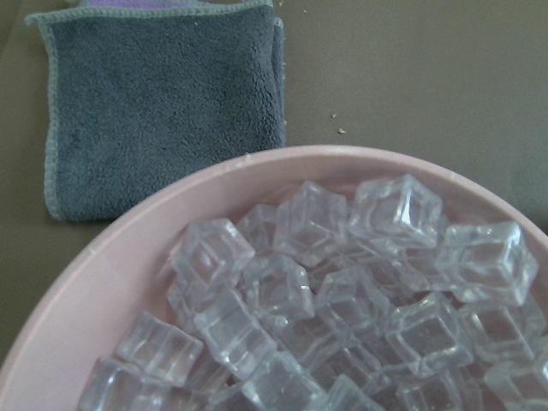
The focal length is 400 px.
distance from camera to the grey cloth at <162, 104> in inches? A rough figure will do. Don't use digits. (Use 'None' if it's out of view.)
Nine inches
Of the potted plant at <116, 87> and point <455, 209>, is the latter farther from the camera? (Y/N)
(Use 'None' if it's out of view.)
None
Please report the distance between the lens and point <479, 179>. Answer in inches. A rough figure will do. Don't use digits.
Ten inches
